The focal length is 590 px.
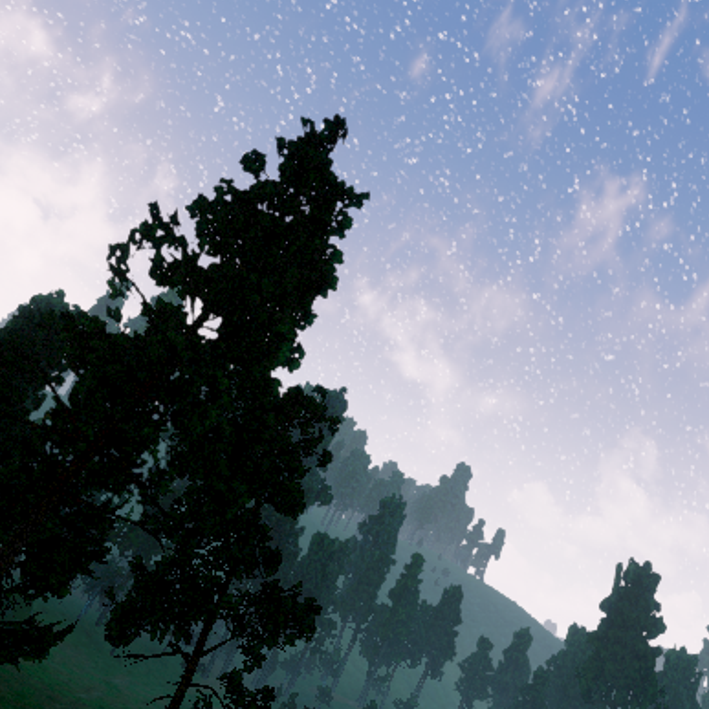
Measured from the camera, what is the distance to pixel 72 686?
253 feet

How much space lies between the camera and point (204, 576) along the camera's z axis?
29048 mm

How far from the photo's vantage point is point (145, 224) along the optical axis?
1041 inches

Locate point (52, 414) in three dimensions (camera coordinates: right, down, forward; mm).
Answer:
(-19822, 3830, 39504)

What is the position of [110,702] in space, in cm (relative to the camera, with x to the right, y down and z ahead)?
(-3118, 4451, 7830)

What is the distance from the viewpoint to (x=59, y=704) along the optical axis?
68788mm

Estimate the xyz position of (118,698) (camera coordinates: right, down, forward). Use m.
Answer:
(-31.14, 45.35, 80.58)

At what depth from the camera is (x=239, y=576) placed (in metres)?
30.2

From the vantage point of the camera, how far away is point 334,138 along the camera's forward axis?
34.2 m

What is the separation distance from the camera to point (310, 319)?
118 feet

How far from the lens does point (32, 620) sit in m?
36.7

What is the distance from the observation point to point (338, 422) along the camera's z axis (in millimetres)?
36539
